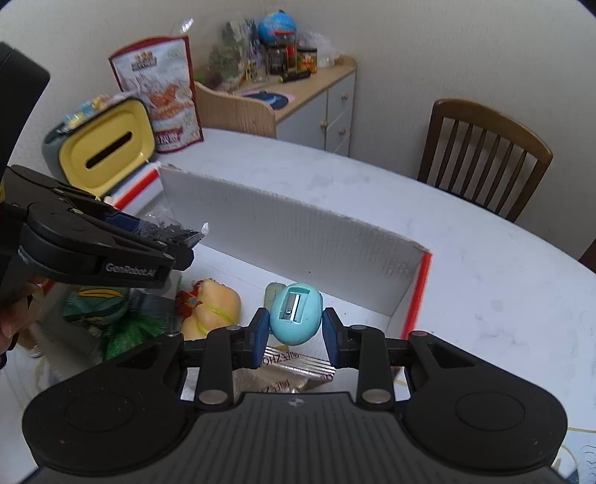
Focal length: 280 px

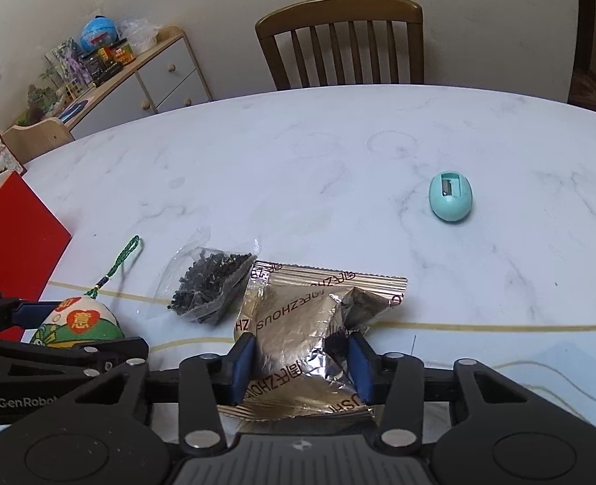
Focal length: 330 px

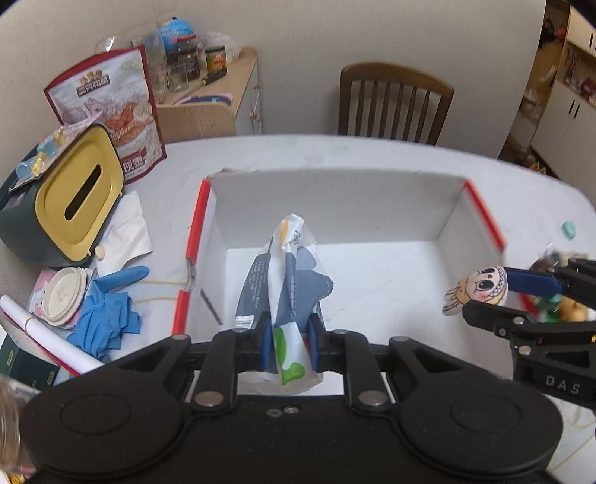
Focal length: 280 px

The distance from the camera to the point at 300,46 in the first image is 760 millimetres.
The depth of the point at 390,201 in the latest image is 281 millimetres.
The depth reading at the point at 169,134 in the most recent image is 479 millimetres.
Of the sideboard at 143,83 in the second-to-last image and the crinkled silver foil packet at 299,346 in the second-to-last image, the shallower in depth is the crinkled silver foil packet.
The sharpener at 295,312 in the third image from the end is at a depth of 135 millimetres.
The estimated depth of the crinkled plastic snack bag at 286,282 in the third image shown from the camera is 142 millimetres.
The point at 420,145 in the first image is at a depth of 960 millimetres.
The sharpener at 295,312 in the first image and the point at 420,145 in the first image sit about 1051 millimetres from each other.
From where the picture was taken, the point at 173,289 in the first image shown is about 258 millimetres away.
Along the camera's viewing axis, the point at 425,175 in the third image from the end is 899 millimetres out.
